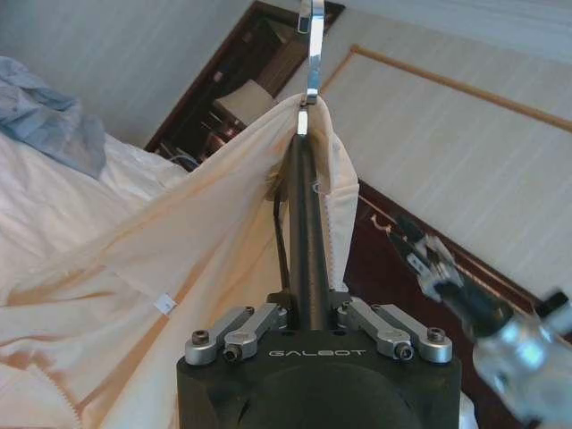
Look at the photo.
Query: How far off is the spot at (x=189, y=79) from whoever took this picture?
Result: 11.8 ft, roughly.
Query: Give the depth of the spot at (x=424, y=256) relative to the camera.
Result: That's 1.5 ft.
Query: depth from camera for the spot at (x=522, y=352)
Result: Roughly 1.4 ft from the viewpoint.
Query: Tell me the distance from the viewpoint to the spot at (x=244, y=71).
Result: About 12.1 ft from the camera.
